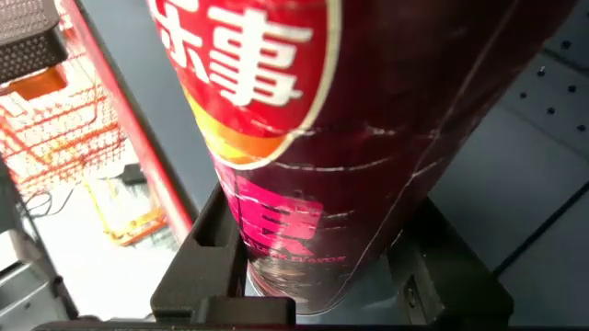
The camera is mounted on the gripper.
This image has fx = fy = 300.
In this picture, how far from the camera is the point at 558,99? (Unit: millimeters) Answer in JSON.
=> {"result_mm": 231}
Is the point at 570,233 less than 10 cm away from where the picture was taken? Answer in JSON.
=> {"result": false}
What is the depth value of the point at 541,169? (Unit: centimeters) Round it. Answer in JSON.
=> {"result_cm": 26}
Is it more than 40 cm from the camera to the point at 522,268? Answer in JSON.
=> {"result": false}
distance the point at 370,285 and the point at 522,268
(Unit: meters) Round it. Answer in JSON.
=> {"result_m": 0.11}
